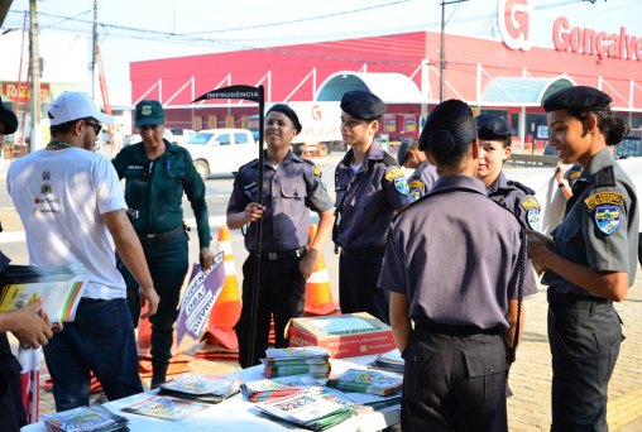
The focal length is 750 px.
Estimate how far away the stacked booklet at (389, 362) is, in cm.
354.9
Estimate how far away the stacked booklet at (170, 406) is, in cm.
296.3
